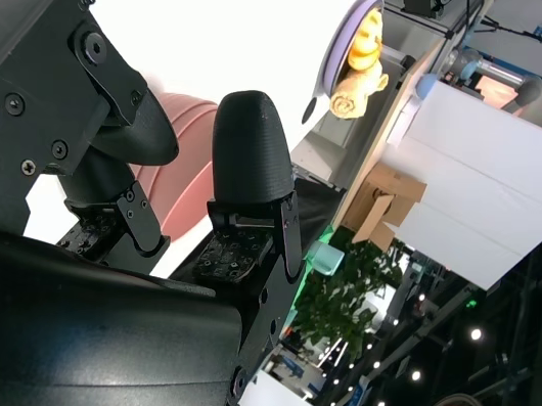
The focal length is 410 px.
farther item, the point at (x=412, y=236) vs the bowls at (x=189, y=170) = The point at (x=412, y=236)
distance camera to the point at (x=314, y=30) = 0.59 m
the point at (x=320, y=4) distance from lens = 0.56 m
